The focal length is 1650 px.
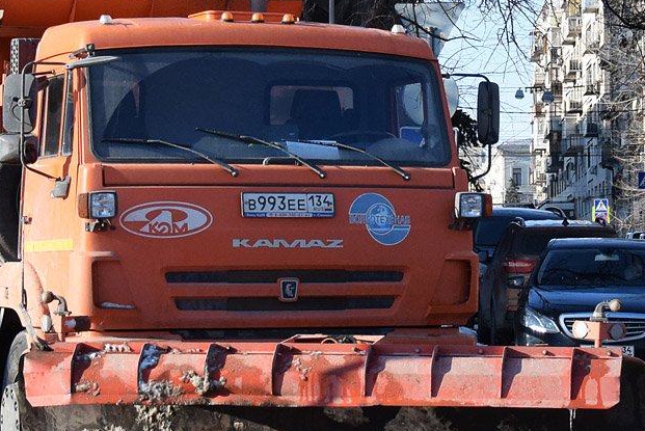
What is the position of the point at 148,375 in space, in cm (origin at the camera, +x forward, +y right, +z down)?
(798, -84, 77)

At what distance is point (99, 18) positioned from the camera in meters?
10.2

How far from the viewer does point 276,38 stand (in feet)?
30.2

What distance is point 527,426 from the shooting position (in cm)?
843

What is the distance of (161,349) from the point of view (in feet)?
26.6

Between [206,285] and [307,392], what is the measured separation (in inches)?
40.0

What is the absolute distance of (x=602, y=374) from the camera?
801 centimetres

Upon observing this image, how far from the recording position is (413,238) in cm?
897

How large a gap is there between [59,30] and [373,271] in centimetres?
226

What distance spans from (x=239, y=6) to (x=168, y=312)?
3735mm

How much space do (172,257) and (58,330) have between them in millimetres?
701

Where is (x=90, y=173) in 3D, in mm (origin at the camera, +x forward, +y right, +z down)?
(8556, -1203, -215)

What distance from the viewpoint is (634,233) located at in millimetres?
75995

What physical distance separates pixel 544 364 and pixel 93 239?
2.38m

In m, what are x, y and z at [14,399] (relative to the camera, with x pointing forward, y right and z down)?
(9.21, -1.72, 1.03)

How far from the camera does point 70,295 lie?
863 centimetres

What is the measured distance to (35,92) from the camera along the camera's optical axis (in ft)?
29.6

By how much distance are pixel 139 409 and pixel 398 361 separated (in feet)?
4.40
